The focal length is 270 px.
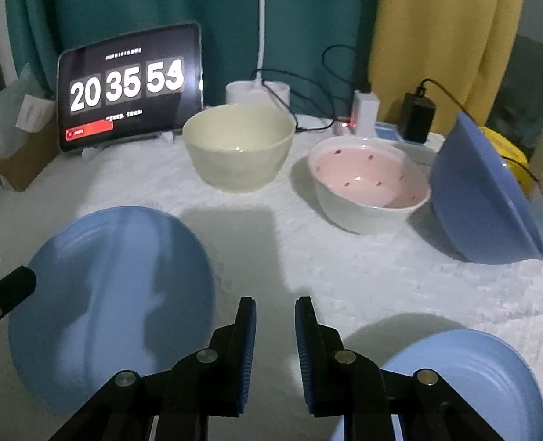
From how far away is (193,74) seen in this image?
0.351m

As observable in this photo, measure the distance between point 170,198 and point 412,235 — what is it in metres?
0.264

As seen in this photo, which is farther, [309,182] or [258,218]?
[309,182]

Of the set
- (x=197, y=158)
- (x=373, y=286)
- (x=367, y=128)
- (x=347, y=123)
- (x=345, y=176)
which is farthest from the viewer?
(x=347, y=123)

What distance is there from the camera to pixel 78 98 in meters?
0.318

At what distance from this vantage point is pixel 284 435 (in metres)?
0.130

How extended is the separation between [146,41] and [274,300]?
0.407 metres

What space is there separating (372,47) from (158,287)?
40.7cm

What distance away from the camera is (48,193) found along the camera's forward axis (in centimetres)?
29.0

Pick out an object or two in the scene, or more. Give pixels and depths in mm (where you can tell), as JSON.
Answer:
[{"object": "cream bowl", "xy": [239, 149]}, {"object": "pink spotted bowl", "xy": [371, 179], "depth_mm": 294}, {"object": "large blue bowl", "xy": [485, 201], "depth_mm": 158}]

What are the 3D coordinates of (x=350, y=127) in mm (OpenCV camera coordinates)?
(113, -134, 363)

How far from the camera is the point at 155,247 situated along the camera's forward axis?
22.7 cm

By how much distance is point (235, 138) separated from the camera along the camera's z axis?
12.92 inches

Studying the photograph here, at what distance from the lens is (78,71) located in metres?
0.304

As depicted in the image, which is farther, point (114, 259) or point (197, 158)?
point (197, 158)

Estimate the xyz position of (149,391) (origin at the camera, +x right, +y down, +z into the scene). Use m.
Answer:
(-0.037, 0.050, 0.063)

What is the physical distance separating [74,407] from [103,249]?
14.8 cm

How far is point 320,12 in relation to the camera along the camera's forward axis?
300 mm
